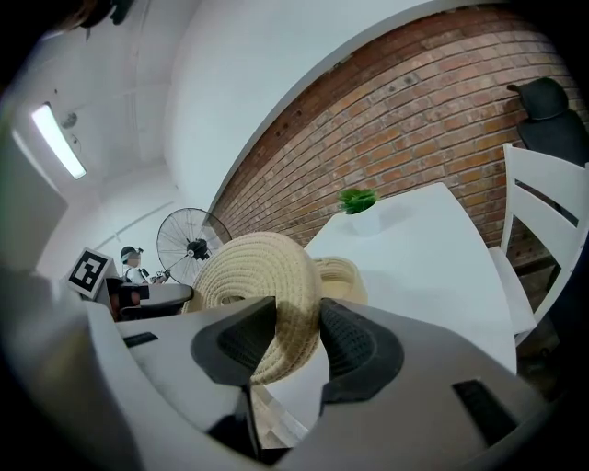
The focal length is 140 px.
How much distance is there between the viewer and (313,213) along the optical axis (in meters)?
0.964

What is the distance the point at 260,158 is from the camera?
964 mm

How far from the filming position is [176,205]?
217.3cm

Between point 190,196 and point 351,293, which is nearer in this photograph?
point 351,293

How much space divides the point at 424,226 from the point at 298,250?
39.3 cm

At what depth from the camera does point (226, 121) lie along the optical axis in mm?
780

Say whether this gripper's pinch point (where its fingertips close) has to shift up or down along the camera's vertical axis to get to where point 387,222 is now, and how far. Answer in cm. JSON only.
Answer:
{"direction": "up", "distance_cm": 9.1}

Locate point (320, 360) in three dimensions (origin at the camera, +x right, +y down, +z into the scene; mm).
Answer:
(40, 209, 180)

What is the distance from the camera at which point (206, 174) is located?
1304mm

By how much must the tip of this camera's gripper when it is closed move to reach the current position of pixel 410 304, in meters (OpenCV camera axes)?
(0.199, 0.068, 0.072)

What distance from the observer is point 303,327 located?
0.099m

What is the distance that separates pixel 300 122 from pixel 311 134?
10.0 centimetres

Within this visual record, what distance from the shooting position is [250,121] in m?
0.687

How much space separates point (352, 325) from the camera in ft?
0.223

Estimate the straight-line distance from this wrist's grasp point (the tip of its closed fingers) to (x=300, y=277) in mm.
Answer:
21

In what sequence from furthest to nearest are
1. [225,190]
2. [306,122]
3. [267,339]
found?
[225,190], [306,122], [267,339]

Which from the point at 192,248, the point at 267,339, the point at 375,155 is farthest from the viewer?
the point at 192,248

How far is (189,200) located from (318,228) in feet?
8.140

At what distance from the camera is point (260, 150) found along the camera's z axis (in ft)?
3.025

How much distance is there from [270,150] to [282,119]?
232mm

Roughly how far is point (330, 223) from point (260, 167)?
69.8cm

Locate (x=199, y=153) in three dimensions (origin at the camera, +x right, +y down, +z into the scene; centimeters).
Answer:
(-102.6, -84.7, 118.9)

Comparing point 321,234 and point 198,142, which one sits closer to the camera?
point 321,234

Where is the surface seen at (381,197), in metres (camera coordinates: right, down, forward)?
(0.444, -0.185, 0.647)

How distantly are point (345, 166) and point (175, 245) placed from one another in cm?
151.0

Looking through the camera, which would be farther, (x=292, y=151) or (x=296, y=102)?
(x=292, y=151)

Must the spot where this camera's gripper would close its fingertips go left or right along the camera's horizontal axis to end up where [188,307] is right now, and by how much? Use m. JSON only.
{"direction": "left", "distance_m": 0.158}
